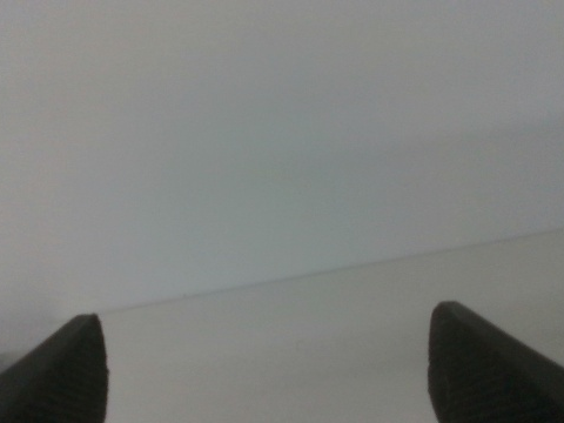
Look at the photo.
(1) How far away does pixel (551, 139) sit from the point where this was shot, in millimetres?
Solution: 660mm
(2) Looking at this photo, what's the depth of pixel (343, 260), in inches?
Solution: 27.6in
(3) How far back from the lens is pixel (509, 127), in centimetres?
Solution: 64.5cm
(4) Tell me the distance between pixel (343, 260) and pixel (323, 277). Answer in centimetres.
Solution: 3.5cm
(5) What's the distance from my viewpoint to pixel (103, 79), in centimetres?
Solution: 55.3cm
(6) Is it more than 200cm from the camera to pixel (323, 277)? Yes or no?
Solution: no
